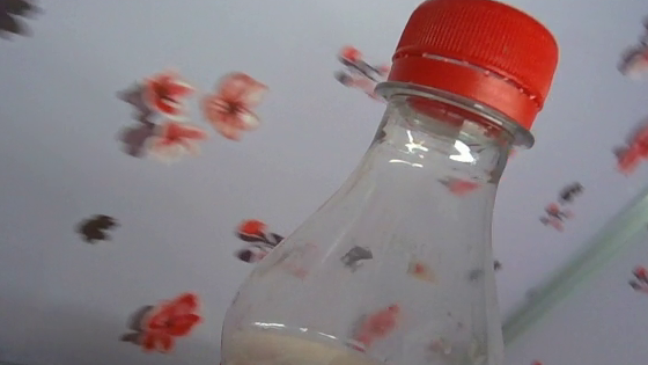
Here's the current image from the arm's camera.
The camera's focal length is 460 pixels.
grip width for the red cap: 1.8 cm.
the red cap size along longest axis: 2.9 cm.
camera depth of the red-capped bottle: 7.1 cm.
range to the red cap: 7.8 cm.
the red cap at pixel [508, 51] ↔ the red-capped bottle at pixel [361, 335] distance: 5.4 cm.
